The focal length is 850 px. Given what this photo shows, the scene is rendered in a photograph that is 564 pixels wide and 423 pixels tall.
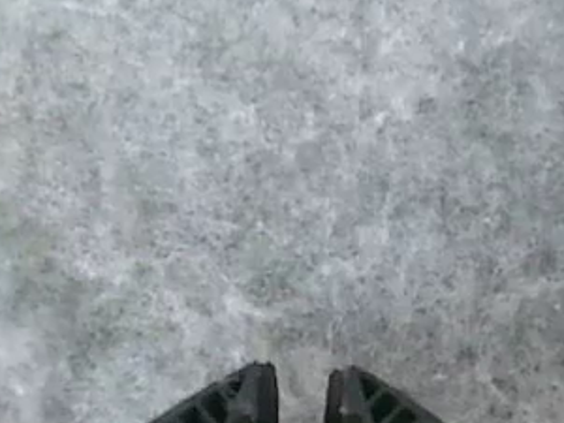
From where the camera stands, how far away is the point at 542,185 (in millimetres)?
144

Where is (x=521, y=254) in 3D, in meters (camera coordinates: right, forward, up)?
(0.041, 0.143, -0.007)

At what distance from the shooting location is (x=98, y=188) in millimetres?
147

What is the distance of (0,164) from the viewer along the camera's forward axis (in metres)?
0.15

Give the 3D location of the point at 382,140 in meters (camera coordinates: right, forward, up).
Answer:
(0.017, 0.147, 0.012)

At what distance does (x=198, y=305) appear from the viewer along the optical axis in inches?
5.63

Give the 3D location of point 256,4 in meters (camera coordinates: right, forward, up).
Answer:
(-0.004, 0.151, 0.036)

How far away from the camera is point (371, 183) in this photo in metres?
0.14

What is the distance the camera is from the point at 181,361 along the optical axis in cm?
14.1

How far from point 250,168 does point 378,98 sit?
0.083 feet

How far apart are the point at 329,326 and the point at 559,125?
0.175 feet

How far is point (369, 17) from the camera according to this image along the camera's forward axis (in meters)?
0.15

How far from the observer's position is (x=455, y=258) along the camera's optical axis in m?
0.14

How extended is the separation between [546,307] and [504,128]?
0.104ft

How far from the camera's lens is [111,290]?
144mm

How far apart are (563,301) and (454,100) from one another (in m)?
0.04

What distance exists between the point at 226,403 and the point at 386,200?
0.05 meters
